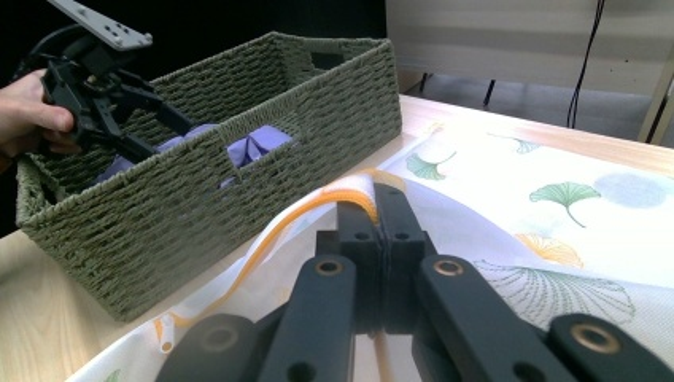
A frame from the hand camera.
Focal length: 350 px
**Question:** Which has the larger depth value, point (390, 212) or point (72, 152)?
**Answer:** Point (72, 152).

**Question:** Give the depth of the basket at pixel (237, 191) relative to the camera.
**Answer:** 325 mm.

